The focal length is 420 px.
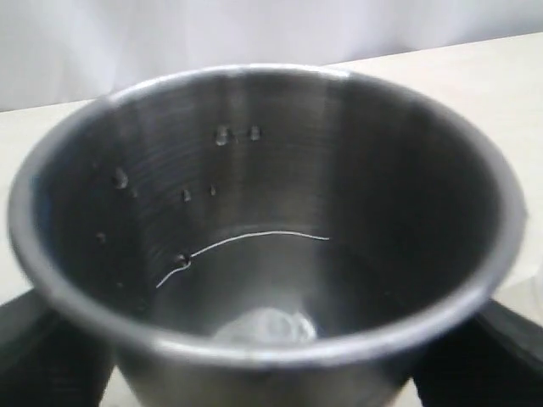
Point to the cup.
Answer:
(264, 246)

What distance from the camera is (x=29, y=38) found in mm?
338

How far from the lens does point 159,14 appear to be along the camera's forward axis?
363 millimetres

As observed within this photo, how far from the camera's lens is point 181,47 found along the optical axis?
0.386m

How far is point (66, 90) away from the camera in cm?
37.4

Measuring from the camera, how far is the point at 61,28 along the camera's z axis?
1.126 ft

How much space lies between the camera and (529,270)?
0.700 feet

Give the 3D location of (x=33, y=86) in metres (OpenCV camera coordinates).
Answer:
(-0.202, -0.084, 0.360)

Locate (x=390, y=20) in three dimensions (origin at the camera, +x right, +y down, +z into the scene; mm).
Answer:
(129, -175, 450)

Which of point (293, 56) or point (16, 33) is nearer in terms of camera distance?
point (16, 33)

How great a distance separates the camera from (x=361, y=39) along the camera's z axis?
451 mm

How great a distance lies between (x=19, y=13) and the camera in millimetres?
326

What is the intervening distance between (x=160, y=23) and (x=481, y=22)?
0.372 m

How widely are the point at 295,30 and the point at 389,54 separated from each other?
0.124 meters

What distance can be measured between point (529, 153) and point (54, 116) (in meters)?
0.373

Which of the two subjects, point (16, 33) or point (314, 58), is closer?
point (16, 33)

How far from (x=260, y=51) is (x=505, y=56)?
27.1 cm

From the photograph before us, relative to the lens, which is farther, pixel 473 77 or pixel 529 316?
pixel 473 77
